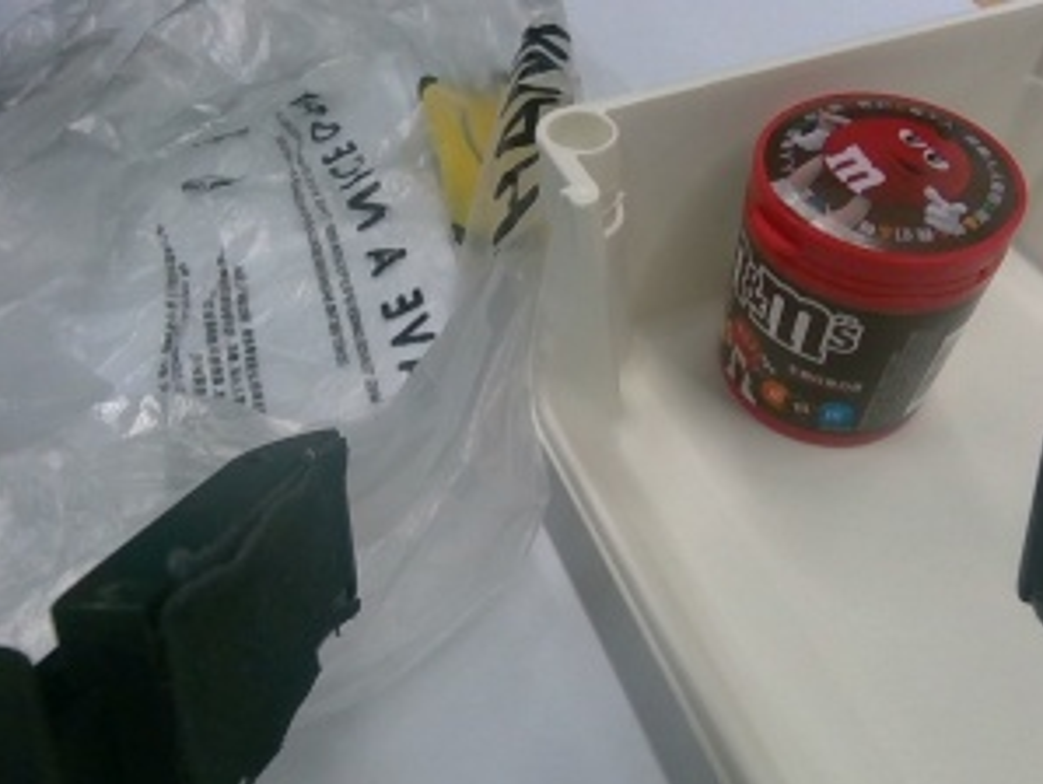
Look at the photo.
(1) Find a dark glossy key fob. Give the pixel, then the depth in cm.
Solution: I can't spot any dark glossy key fob.
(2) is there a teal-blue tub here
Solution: No.
